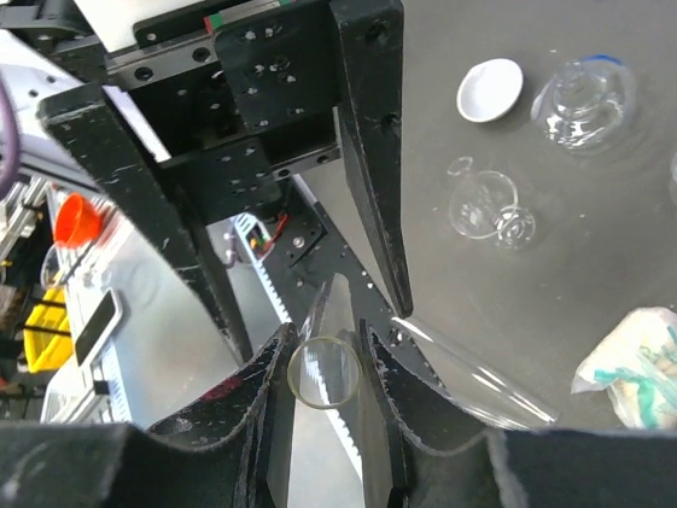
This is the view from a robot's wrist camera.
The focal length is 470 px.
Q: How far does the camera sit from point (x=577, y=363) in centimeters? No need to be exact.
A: About 38 centimeters.
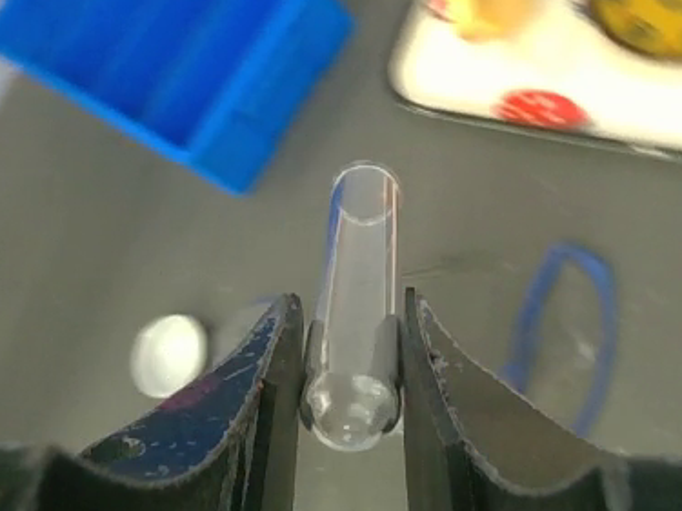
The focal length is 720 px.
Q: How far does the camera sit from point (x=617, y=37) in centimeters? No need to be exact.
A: About 51 centimeters.
